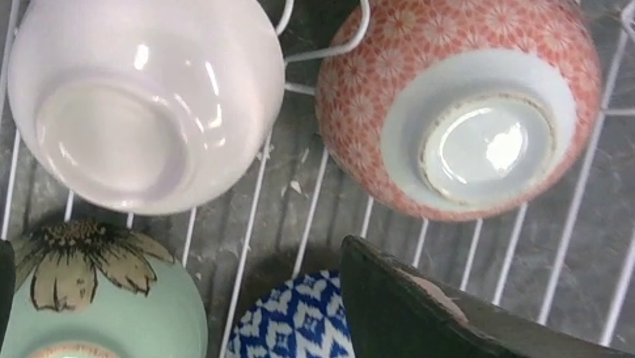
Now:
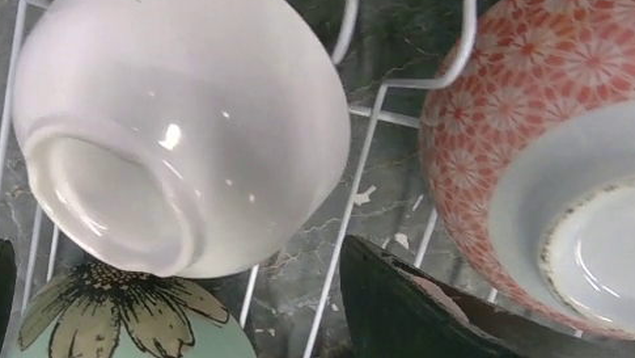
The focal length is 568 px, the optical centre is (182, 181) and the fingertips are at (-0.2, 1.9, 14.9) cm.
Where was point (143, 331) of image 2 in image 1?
[115, 271]
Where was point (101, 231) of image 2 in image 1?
[100, 178]
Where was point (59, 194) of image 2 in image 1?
[63, 149]
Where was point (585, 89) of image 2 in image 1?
[437, 47]
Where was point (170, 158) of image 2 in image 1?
[184, 101]
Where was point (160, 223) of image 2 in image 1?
[157, 162]
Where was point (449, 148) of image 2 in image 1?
[350, 96]
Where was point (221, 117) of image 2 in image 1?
[220, 69]
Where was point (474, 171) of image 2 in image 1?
[370, 109]
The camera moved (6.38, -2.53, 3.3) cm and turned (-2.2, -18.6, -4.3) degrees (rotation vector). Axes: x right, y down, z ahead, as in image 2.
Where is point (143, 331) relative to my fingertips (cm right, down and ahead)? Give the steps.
Match in image 1: (115, 271)
Lens distortion: small
With the camera's turn undone = (115, 271) rotated by (2.2, 18.6, 4.3) degrees = (295, 251)
Parallax in x = 295 − 143 = 152 px
Pixels from centre = 295 − 182 = 113 px
Depth = (focal length × move right − pixels from centre × move ahead) ÷ parallax = (568 × 6.38 − 113 × 3.3) ÷ 152 = (3623.84 − 372.9) ÷ 152 = 3250.94 ÷ 152 = 21.4 cm
Right of the camera = (x − centre x) × depth ÷ focal length = (143 − 182) × 21.4 ÷ 568 = -1.5 cm
Down from the camera = (y − centre y) × depth ÷ focal length = (331 − 181) × 21.4 ÷ 568 = 5.7 cm
Offset = (right, down, depth) − fingertips = (-1.5, 5.7, 21.4) − (-0.2, 1.9, 14.9) = (-1.3, 3.8, 6.5) cm
Would closing now pinch that exact spot? no
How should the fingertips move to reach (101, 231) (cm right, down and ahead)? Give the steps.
Match in image 1: (100, 178)
Lens distortion: small
With the camera's turn undone = (100, 178) rotated by (2.2, 18.6, 4.3) degrees = (287, 157)
Parallax in x = 287 − 101 = 186 px
Pixels from centre = 287 − 182 = 105 px
Depth = (focal length × move right − pixels from centre × move ahead) ÷ parallax = (568 × 6.38 − 105 × 3.3) ÷ 186 = (3623.84 − 346.5) ÷ 186 = 3277.34 ÷ 186 = 17.6 cm
Right of the camera = (x − centre x) × depth ÷ focal length = (101 − 182) × 17.6 ÷ 568 = -2.5 cm
Down from the camera = (y − centre y) × depth ÷ focal length = (231 − 181) × 17.6 ÷ 568 = 1.5 cm
Offset = (right, down, depth) − fingertips = (-2.5, 1.5, 17.6) − (-0.2, 1.9, 14.9) = (-2.3, -0.4, 2.7) cm
Would closing now pinch that exact spot? no
